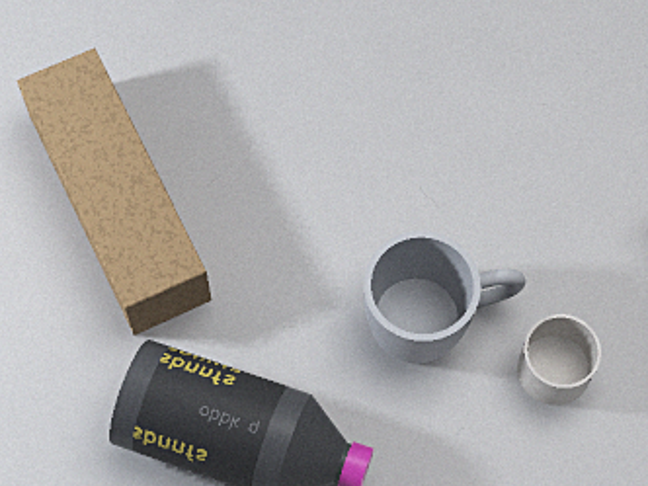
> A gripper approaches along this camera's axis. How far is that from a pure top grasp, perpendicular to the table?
Approximately 22 deg.
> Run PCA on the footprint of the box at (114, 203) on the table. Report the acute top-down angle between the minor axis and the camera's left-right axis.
Approximately 27 deg.
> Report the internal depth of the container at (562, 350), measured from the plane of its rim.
Approximately 4 centimeters.
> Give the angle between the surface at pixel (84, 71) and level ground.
Approximately 0 deg.
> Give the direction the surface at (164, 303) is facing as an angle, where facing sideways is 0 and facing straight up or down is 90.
Approximately 0 deg.
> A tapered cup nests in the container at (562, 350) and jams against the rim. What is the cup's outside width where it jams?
Approximately 4 centimeters.
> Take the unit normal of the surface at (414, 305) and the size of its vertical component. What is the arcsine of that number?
Approximately 90 deg.
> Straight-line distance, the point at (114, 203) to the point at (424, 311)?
Approximately 21 centimeters.
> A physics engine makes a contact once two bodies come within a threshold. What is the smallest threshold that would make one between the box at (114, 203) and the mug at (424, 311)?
Approximately 10 centimeters.
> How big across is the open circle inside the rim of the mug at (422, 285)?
Approximately 6 centimeters.
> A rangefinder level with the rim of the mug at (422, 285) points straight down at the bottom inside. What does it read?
Approximately 6 centimeters.
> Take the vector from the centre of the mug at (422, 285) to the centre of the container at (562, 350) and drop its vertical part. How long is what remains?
Approximately 9 centimeters.
